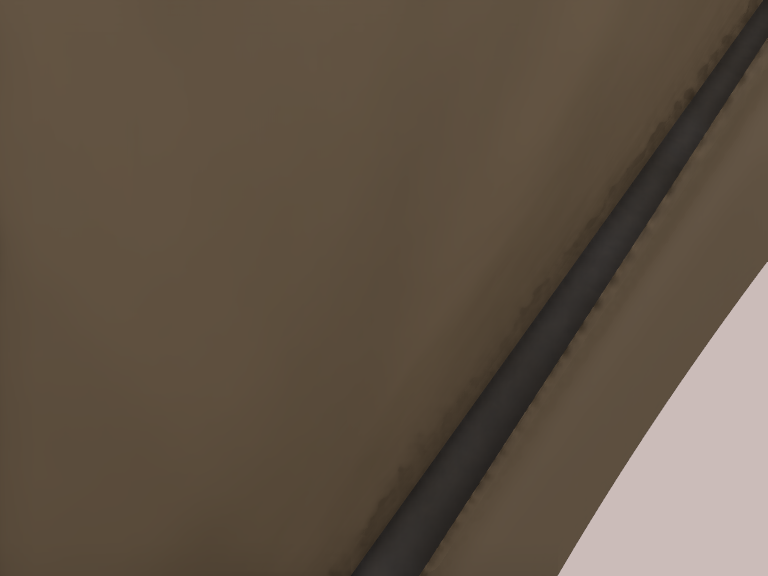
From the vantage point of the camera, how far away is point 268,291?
20.2 cm

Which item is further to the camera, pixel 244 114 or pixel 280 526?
pixel 280 526

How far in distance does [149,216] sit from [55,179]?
27 millimetres

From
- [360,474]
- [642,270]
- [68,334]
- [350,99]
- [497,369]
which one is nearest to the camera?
[642,270]

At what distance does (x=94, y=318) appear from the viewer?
137 millimetres

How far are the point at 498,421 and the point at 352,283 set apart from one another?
1.021 meters

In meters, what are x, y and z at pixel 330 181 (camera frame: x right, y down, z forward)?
(-0.019, -0.038, 0.196)

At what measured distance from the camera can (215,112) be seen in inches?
5.26

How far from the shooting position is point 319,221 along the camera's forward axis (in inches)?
8.07

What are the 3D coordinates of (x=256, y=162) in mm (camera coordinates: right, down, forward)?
(-36, -36, 156)

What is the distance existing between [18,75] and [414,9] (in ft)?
0.415

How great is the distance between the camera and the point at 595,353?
0.231 ft

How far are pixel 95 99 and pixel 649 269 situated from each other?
102mm

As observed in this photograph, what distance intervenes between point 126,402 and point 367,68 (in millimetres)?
128

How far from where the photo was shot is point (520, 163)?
0.409m

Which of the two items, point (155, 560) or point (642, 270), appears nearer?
point (642, 270)

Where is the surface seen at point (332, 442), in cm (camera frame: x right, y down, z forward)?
(-3.7, 11.0, 39.3)

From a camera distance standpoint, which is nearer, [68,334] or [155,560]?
[68,334]

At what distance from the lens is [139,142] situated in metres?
0.120

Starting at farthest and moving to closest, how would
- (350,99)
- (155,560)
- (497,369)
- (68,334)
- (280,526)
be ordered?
1. (497,369)
2. (280,526)
3. (155,560)
4. (350,99)
5. (68,334)

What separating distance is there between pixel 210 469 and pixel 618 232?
5.002ft

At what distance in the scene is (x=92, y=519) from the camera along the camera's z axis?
18.6 centimetres

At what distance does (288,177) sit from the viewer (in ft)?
0.569
